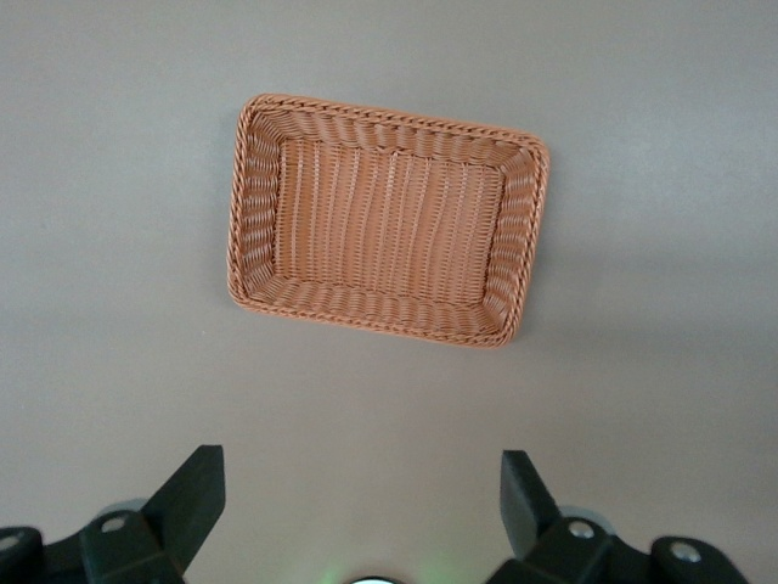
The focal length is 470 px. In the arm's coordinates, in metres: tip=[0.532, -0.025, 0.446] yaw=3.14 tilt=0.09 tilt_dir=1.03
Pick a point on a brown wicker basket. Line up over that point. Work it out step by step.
Brown wicker basket: at (379, 219)
Going straight down, the gripper lands at: (401, 287)
Gap right in the image ≈ -0.025 m
Gap up in the image ≈ 0.086 m
Image right, in the arm's axes = (cos(yaw), sin(yaw)) = (cos(3.14), sin(3.14)) = (-1.000, 0.002)
Image up, in the arm's axes = (-sin(yaw), cos(yaw)) = (-0.002, -1.000)
Move = gap right * image right + gap up * image up = -0.025 * (-1.000, 0.002) + 0.086 * (-0.002, -1.000) = (0.025, -0.086) m
New position = tip + move = (0.532, -0.025) + (0.025, -0.086) = (0.557, -0.111) m
Distance to move = sqrt(0.025^2 + (-0.086)^2) = 0.090 m
Already lined up (within 0.02 m)? 0.090 >= 0.02, so no
